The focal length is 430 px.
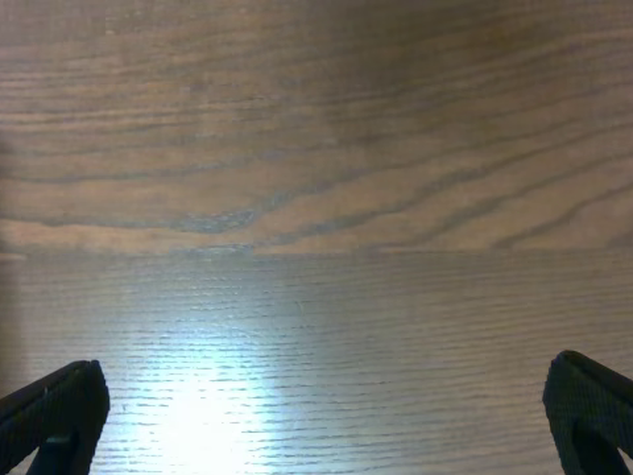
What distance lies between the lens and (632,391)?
0.067 m

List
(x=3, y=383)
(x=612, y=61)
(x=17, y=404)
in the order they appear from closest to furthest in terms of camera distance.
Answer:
(x=17, y=404) → (x=612, y=61) → (x=3, y=383)

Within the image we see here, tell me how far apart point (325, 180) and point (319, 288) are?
6.4 centimetres

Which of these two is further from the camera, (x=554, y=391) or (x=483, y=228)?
(x=483, y=228)

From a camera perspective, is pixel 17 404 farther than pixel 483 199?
No

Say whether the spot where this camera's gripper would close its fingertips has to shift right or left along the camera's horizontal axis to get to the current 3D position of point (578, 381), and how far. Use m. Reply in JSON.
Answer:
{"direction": "right", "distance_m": 0.047}

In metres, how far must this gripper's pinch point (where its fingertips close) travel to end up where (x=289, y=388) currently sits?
0.173

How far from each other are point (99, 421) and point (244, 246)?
0.179m

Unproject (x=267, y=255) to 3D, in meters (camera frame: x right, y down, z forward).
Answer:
(-0.029, 0.011, 0.254)

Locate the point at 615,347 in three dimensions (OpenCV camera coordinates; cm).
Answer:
(17.4, 6.4, 24.8)

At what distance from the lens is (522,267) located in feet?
0.814

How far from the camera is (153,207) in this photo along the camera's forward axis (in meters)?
0.255

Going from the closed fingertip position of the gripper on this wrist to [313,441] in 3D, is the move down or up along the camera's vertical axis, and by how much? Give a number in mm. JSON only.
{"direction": "down", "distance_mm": 89}

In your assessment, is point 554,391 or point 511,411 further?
point 511,411

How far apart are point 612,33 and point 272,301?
0.809ft

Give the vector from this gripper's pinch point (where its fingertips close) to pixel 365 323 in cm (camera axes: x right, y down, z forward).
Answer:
(3.0, 1.7, 15.9)

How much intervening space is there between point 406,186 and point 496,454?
16.8cm

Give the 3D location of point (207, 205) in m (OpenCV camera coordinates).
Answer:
(-0.065, -0.019, 0.254)

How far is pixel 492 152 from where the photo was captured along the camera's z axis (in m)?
0.245

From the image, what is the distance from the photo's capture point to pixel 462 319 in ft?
0.824

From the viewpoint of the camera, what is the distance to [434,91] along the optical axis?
245 mm

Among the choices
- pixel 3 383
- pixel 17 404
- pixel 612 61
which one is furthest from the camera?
pixel 3 383

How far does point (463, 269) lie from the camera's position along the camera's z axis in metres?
0.250

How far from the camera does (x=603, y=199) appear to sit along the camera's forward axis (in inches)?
9.61

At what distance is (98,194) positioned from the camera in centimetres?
25.6

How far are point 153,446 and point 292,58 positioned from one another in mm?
249

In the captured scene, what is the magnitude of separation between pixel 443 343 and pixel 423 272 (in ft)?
0.144
